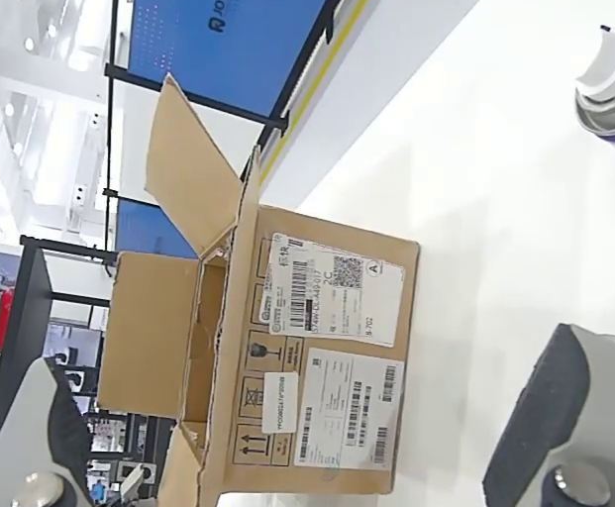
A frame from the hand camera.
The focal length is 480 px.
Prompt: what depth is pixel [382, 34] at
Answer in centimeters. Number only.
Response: 208.5

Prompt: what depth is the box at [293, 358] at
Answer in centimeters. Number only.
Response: 39.2

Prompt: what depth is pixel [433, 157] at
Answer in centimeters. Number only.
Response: 46.6

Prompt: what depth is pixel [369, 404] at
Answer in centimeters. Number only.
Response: 41.1

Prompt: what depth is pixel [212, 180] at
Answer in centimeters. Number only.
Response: 45.2

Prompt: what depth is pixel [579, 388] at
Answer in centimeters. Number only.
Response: 7.9

